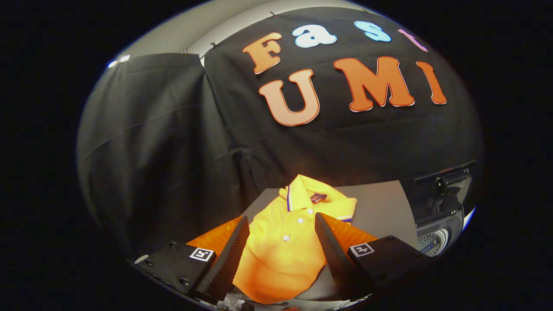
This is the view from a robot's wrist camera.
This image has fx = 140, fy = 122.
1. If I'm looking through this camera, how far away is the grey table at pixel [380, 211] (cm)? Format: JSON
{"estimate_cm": 21.4}
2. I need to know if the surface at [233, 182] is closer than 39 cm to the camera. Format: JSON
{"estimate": false}
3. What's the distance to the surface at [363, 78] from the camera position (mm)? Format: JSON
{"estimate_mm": 453}
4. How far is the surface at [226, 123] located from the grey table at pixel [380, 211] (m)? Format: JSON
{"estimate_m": 0.882}
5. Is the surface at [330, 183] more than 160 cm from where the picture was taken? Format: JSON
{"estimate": false}
